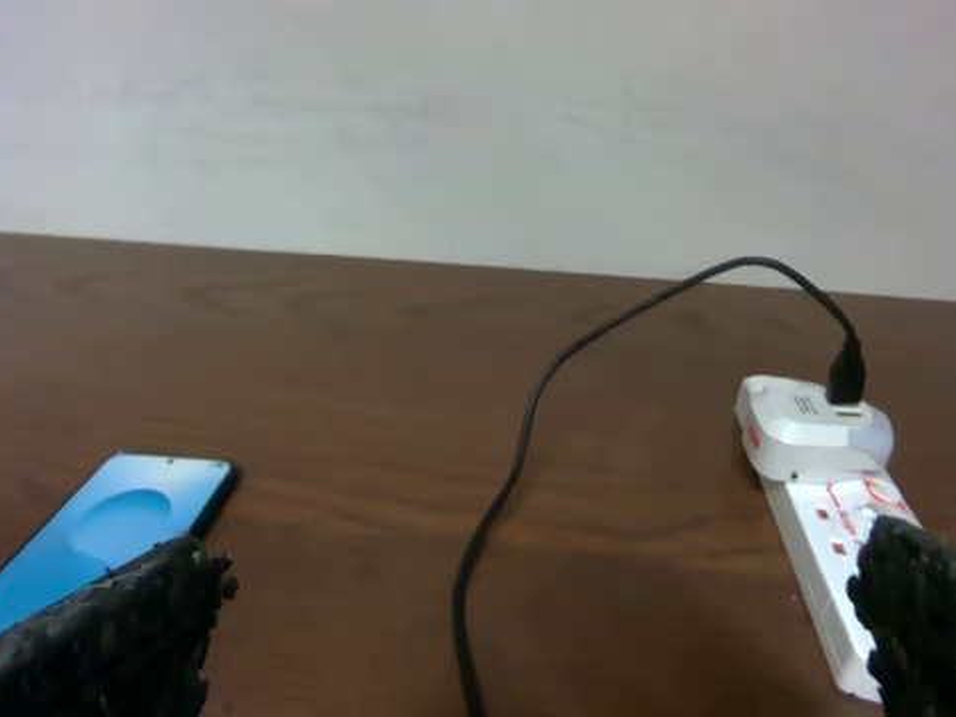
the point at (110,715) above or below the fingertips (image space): Below
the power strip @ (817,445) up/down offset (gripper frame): Down: 101 millimetres
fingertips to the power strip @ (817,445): 267 millimetres
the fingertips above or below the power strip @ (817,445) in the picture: Below
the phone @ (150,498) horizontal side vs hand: Left
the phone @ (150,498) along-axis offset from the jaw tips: 196 millimetres
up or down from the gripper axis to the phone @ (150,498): Down
